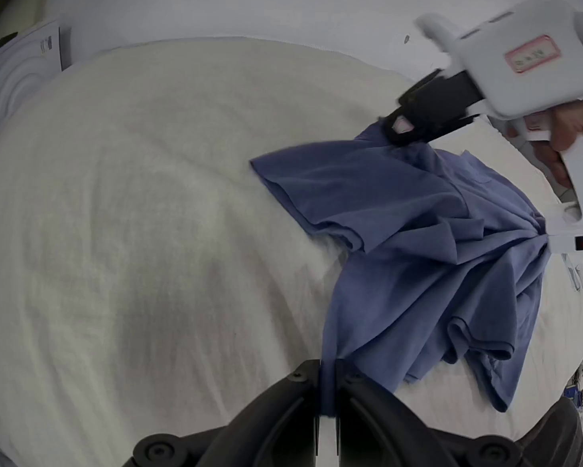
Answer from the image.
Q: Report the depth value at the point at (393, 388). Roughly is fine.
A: The depth is 11 cm.
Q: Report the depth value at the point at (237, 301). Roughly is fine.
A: The depth is 13 cm.
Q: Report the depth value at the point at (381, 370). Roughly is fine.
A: The depth is 11 cm.
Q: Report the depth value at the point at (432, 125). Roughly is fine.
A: The depth is 19 cm.
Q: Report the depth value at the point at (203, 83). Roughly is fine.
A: The depth is 29 cm.
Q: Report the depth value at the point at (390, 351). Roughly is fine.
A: The depth is 12 cm.
